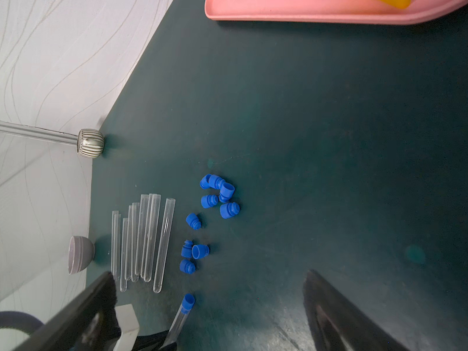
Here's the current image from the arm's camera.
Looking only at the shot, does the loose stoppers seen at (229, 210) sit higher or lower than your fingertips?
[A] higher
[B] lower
A
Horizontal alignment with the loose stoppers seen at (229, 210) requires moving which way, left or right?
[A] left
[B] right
B
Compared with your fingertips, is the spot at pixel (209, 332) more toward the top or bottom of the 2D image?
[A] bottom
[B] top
A
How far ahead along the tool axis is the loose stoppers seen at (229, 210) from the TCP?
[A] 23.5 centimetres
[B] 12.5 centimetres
B
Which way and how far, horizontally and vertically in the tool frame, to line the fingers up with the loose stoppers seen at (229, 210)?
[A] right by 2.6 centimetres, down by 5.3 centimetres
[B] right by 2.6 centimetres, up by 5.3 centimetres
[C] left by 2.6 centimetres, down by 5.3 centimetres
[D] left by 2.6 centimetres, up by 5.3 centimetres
A
